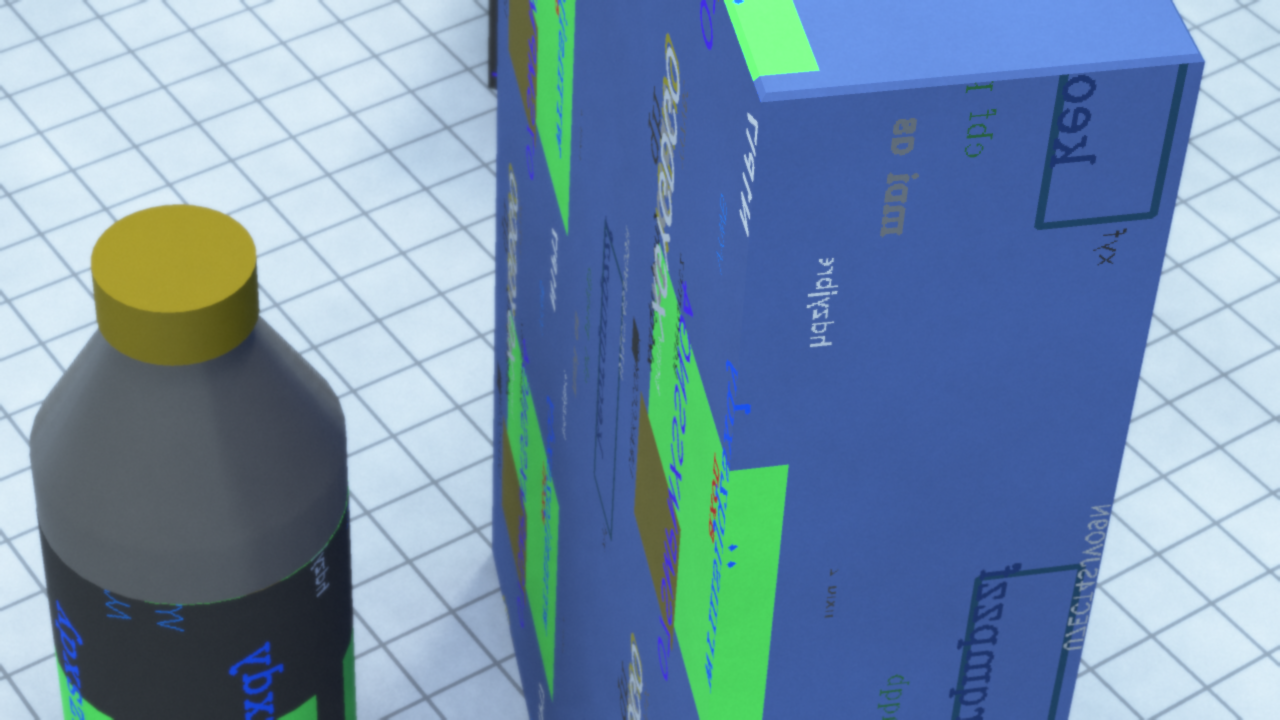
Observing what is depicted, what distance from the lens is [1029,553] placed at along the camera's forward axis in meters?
0.45

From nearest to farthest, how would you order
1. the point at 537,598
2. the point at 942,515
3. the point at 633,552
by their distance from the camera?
the point at 942,515
the point at 633,552
the point at 537,598

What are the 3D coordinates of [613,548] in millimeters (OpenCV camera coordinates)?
(-5, 33, 534)

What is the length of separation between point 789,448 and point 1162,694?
28.9 cm

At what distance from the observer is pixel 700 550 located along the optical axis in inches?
17.82

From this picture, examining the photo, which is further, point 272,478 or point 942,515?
point 272,478

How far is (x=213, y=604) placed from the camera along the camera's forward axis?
0.58 m

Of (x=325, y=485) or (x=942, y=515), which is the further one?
(x=325, y=485)

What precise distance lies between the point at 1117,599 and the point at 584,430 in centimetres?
20.3

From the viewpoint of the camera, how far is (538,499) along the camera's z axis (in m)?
0.62

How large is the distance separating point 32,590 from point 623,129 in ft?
0.89

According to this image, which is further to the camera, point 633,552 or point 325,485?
point 325,485

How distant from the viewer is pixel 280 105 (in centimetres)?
83.1

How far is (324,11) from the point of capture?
2.830ft

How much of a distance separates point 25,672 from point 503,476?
0.376 ft

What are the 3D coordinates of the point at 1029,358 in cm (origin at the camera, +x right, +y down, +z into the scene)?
(5.3, 0.0, 42.1)

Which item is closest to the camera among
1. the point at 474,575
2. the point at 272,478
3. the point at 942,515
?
the point at 942,515

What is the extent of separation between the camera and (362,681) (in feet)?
2.24

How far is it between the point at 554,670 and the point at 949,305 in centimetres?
23.4

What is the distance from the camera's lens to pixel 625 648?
1.745 ft

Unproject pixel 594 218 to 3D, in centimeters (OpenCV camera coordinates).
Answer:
(-0.8, -2.4, 51.7)

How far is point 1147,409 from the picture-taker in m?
0.76

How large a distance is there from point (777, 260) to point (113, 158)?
0.44 meters
